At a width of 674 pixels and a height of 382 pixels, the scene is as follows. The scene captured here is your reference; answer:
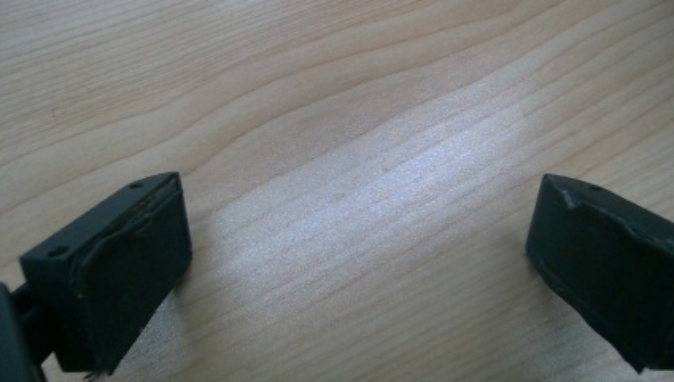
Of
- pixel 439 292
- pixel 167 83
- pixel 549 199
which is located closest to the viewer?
pixel 549 199

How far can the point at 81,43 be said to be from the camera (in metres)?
0.125

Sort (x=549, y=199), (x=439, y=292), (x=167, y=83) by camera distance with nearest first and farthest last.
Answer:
(x=549, y=199) < (x=439, y=292) < (x=167, y=83)

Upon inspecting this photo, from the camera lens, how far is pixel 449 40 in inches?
5.08

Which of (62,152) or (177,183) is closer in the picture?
(177,183)

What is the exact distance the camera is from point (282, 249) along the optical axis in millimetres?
101

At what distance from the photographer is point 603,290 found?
2.50 inches

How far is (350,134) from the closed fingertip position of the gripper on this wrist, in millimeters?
21

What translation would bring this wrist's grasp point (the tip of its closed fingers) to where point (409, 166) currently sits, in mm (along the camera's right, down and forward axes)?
(13, -10, -1)

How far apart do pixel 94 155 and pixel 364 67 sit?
0.310ft

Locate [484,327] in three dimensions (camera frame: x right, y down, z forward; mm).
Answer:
(40, 37, 94)

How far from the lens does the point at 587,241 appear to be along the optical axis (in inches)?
2.59

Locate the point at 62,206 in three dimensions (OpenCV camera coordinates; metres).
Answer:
(-0.083, 0.004, 0.104)

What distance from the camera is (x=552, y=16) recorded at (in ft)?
0.441

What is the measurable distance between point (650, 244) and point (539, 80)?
0.283 ft

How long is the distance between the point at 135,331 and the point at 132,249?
0.67 inches

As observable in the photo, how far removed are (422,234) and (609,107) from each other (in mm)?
84

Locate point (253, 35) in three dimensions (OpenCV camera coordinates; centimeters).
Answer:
(-3.1, -5.8, 12.8)

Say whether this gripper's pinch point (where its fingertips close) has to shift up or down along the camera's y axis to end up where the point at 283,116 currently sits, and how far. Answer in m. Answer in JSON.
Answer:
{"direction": "up", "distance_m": 0.027}

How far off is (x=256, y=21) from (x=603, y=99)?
129 millimetres

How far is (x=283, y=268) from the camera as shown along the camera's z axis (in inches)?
3.88

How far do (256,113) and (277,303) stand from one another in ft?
0.202

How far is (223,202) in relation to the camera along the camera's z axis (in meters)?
0.105

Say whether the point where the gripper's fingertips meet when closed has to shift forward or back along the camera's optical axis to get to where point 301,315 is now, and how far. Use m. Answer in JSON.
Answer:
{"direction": "back", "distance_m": 0.017}

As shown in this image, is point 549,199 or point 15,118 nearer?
point 549,199

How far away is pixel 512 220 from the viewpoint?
0.343 feet

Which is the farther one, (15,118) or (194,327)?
(15,118)
